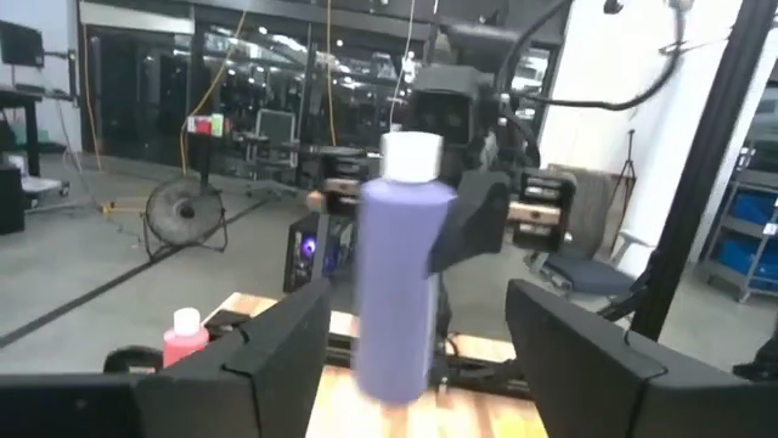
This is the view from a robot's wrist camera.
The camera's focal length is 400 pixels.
how much further does the gripper need to advance to be level with the blue bottle at (395, 286)
Give it in centimetres.

8.7

By how much, and which way, is the blue bottle at (395, 286) off to the side of the gripper in centimetres? Use signs: + is right.

-0.8

